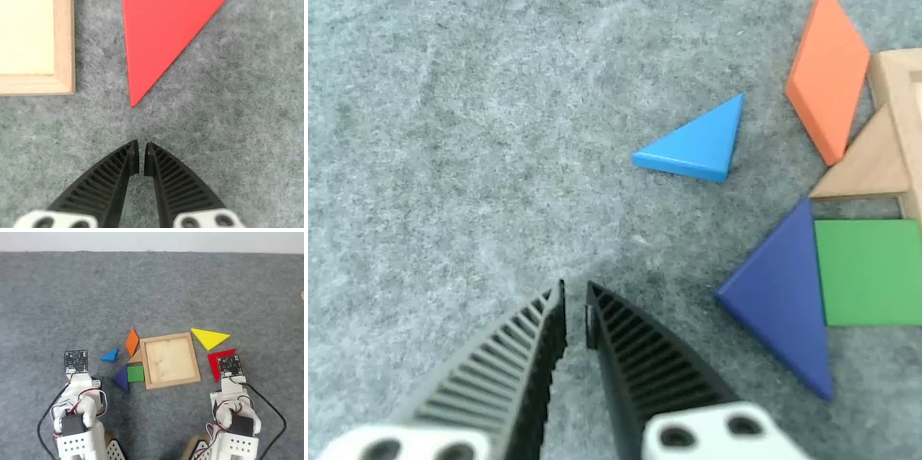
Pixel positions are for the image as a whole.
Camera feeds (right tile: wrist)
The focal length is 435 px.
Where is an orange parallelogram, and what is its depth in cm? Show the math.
Location: (829, 72)
Edge pixels: (790, 71), (860, 90)
Size in pixels = √((860 − 790)² + (90 − 71)²) = 73 px
True size ≈ 2.6 cm
Depth = focal length × true size / size in pixels = 435 × 2.6 / 73 = 15.5 cm
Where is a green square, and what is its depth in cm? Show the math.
Location: (870, 271)
Edge pixels: (868, 219), (868, 325)
Size in pixels = 325 − 219 = 106 px
True size ≈ 3.5 cm
Depth = focal length × true size / size in pixels = 435 × 3.5 / 106 = 14.4 cm
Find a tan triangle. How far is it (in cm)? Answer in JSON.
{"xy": [870, 168], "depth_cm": 15.0}
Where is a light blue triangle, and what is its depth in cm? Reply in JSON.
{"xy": [693, 148], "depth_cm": 15.4}
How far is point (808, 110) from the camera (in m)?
0.158
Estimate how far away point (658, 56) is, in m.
0.172
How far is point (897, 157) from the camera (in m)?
0.151
